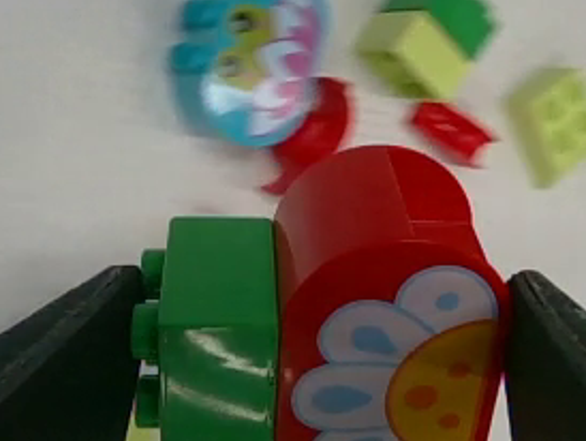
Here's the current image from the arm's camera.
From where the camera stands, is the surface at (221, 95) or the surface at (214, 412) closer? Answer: The surface at (214, 412).
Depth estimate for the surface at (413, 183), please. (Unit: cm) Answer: 13.8 cm.
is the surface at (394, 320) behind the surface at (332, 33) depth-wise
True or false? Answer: False.
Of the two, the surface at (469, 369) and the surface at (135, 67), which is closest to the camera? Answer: The surface at (469, 369).
